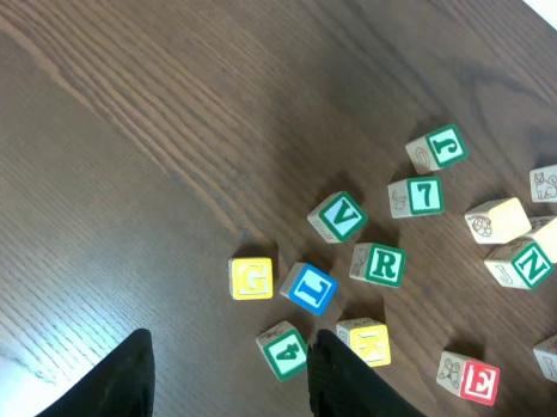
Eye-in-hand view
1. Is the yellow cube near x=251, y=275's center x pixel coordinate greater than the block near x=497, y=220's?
no
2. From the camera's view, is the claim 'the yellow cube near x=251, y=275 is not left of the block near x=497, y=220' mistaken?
yes
